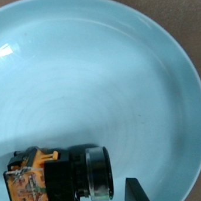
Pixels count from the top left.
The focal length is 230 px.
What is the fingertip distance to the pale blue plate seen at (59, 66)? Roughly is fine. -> Close to 9 cm.
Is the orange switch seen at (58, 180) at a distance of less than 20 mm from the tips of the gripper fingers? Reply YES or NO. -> NO
